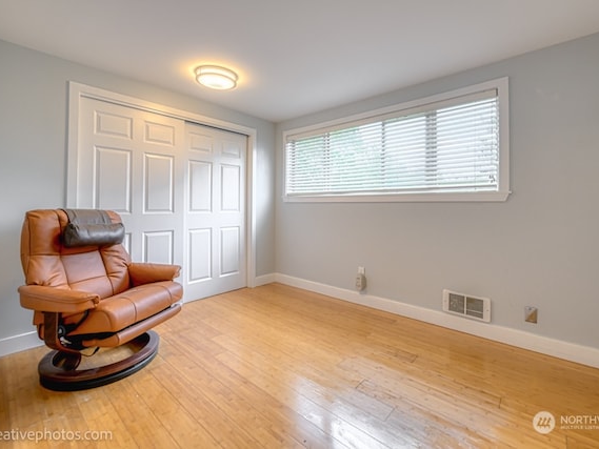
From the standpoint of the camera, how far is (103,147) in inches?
102

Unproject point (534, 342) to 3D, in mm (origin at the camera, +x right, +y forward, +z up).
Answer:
(1806, 2123, -907)

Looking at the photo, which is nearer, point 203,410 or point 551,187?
point 203,410

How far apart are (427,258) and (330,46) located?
6.64 feet

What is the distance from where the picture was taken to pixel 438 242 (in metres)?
2.61

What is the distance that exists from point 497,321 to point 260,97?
3.14 metres

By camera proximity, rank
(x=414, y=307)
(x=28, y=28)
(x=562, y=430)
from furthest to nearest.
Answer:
(x=414, y=307) > (x=28, y=28) > (x=562, y=430)

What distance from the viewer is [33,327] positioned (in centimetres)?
224

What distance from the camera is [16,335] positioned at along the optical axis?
2.17 metres

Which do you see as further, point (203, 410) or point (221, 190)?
point (221, 190)

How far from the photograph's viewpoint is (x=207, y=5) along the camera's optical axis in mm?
1732

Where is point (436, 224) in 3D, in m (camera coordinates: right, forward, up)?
(1.29, 2.62, 0.00)

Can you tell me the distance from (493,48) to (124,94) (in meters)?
3.16

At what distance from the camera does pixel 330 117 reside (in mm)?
3453

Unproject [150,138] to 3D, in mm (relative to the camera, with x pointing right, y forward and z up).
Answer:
(-1501, 2875, 867)

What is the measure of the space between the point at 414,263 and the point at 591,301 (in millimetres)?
1245

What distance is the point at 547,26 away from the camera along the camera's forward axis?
183 cm

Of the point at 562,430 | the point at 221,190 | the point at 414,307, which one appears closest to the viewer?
the point at 562,430

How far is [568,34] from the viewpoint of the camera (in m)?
1.90

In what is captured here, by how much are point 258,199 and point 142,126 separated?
159 cm

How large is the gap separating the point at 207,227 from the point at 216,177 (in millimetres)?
634

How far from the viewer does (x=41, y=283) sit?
1781 millimetres
